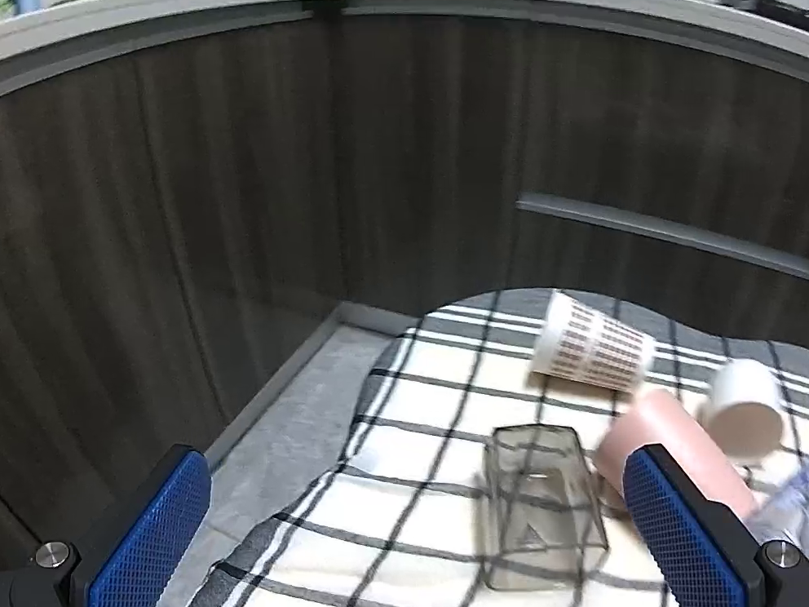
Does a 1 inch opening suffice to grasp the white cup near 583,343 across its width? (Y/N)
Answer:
N
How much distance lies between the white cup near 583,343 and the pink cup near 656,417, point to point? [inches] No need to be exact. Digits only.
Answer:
4
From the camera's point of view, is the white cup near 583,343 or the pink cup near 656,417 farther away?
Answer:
white cup
